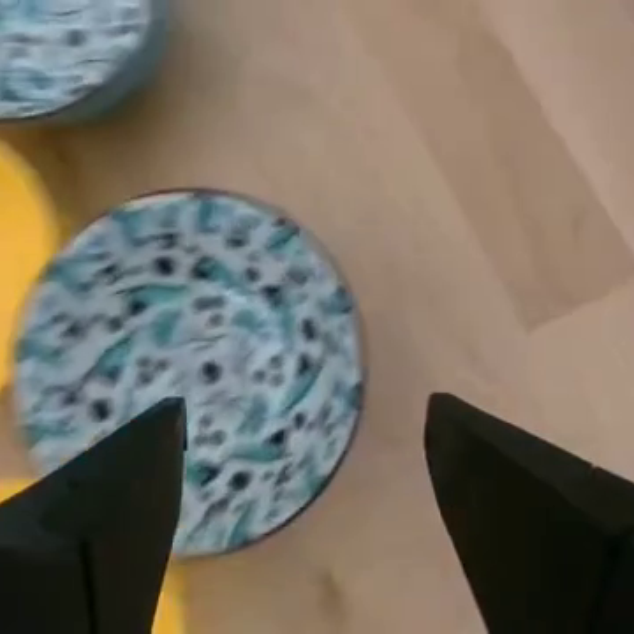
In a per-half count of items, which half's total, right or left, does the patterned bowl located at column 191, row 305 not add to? right
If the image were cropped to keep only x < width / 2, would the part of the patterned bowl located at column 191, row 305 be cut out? no
